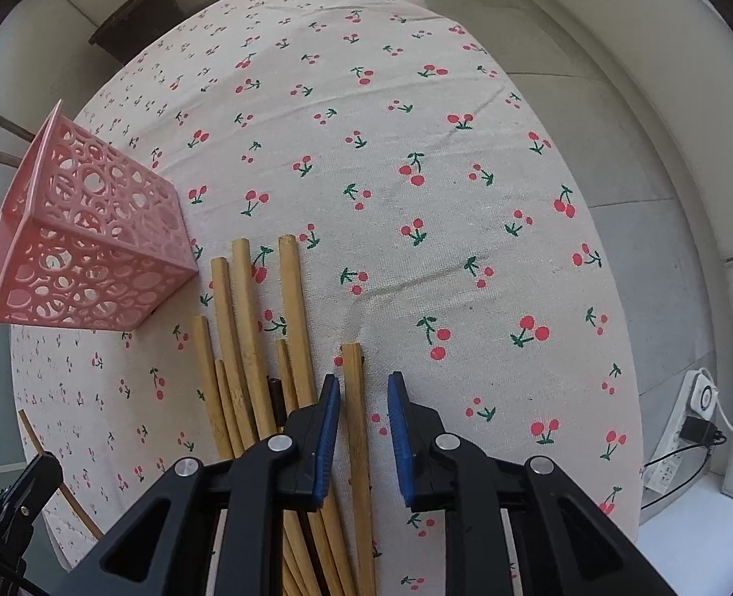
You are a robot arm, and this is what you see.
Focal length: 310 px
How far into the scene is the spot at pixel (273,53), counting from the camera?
about 15.5 cm
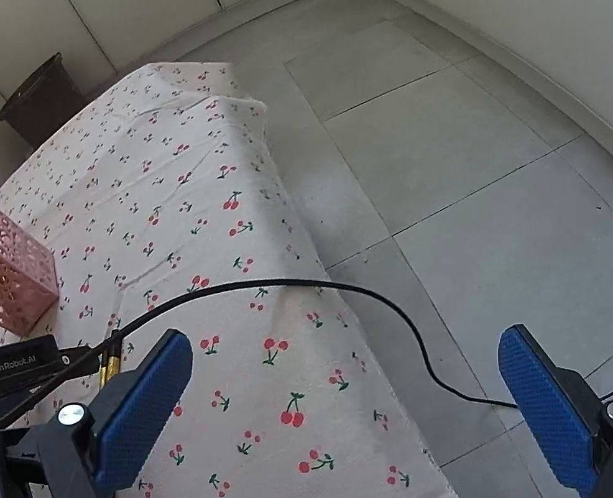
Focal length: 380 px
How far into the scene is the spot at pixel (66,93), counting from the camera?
about 84.9 cm
